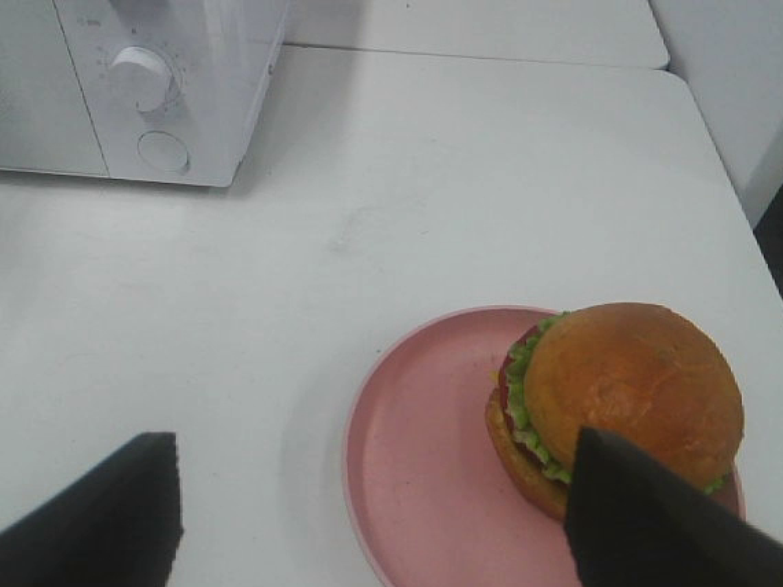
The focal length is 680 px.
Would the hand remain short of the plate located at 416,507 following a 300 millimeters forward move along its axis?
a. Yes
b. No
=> b.
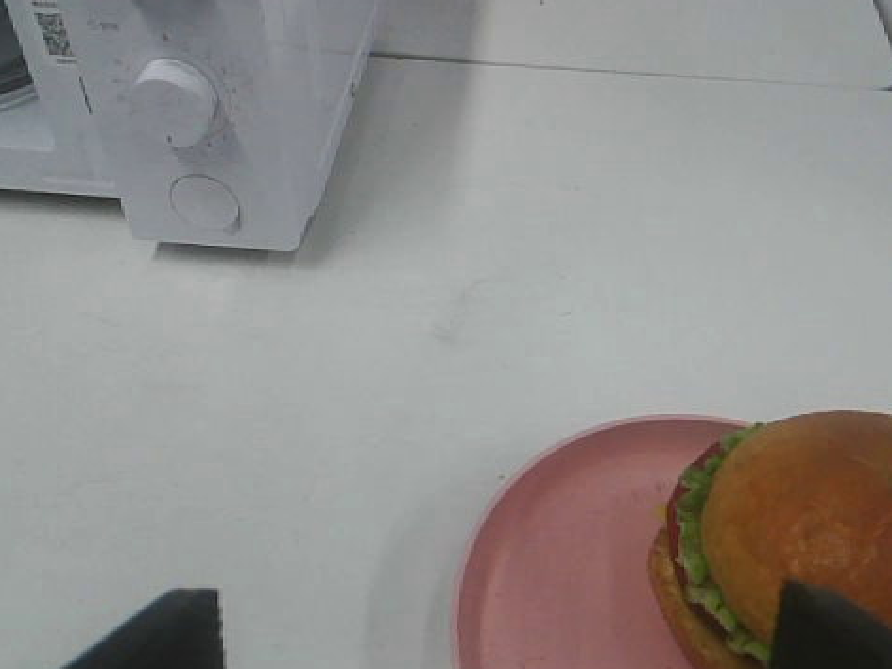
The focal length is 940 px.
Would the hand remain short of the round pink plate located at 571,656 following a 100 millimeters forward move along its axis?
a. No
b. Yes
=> b.
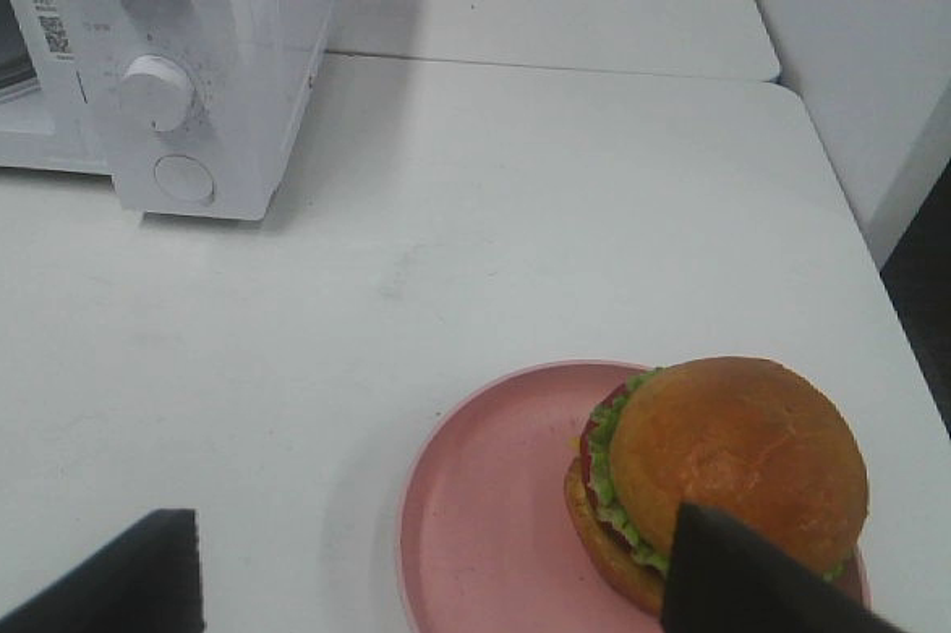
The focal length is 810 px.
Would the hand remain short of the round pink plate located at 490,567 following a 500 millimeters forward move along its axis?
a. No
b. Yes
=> a.
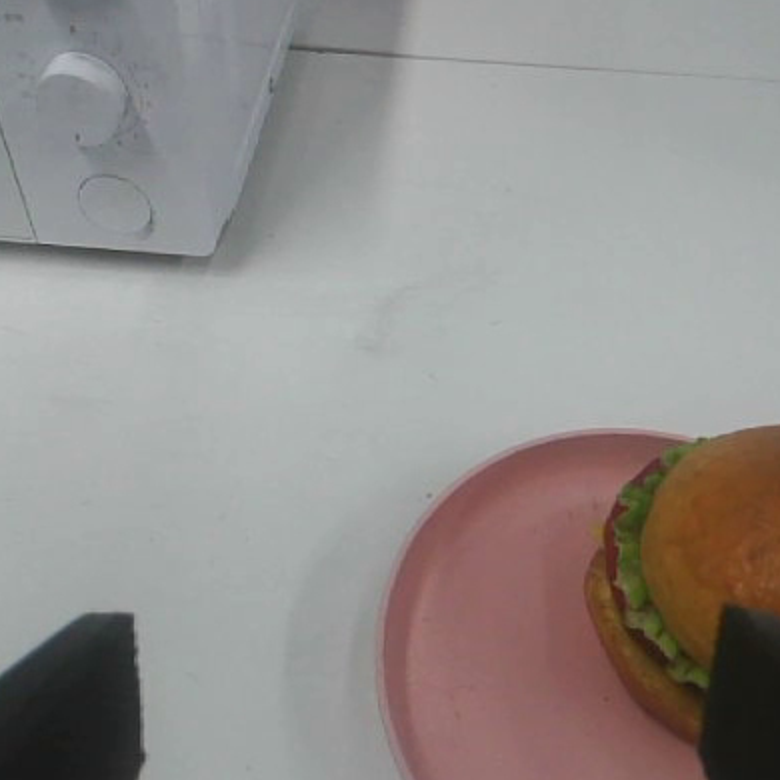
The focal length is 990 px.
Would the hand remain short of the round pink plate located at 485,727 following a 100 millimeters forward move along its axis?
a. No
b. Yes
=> b.
